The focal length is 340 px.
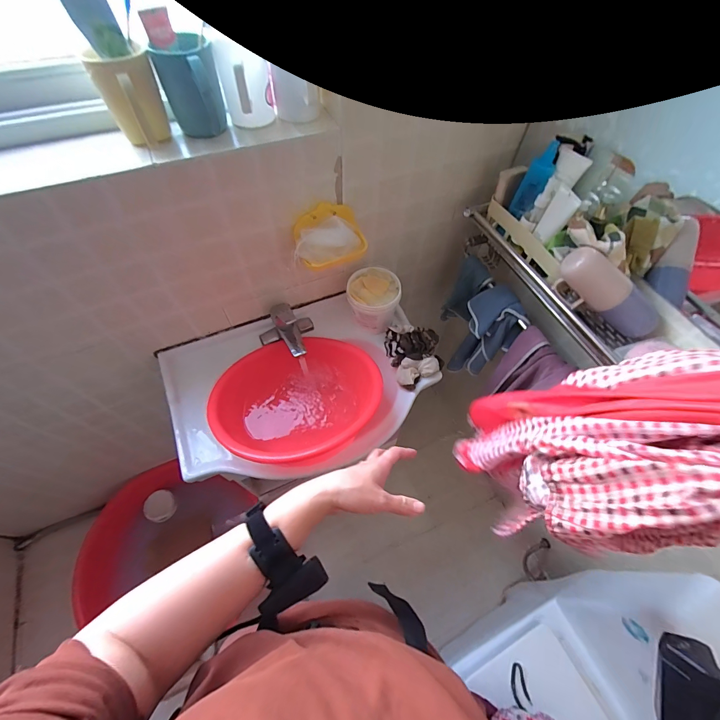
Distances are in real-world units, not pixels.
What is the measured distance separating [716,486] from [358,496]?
0.30 meters

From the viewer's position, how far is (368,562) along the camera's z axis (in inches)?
51.75

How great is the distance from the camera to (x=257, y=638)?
0.33 metres

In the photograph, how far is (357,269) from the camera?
83.6cm

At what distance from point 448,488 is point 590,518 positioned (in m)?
1.11

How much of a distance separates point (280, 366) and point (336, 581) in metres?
0.96

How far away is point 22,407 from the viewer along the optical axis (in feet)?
2.62

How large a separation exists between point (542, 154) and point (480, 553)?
122.9cm

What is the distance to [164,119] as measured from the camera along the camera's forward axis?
50.9 centimetres

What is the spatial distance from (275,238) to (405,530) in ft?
3.85

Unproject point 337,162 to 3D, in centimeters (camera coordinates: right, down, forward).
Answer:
(-4.1, -35.3, 61.0)

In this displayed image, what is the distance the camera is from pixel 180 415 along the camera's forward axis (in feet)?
2.36

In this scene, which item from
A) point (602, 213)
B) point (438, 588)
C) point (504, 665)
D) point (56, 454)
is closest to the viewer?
point (602, 213)

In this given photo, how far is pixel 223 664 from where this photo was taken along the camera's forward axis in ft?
1.01

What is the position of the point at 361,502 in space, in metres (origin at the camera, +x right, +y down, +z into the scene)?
(0.002, 0.161, 0.386)

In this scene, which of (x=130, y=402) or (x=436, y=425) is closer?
(x=130, y=402)

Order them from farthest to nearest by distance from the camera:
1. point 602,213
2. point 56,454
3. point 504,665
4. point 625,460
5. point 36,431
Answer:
point 56,454
point 36,431
point 504,665
point 602,213
point 625,460

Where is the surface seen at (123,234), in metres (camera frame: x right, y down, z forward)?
(-0.377, -0.200, 0.545)

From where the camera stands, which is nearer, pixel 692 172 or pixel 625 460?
pixel 625 460

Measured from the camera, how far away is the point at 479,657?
79.6cm

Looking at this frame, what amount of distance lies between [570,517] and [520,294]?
27.36 inches

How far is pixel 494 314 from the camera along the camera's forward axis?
0.80m

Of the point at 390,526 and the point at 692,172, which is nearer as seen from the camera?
the point at 692,172
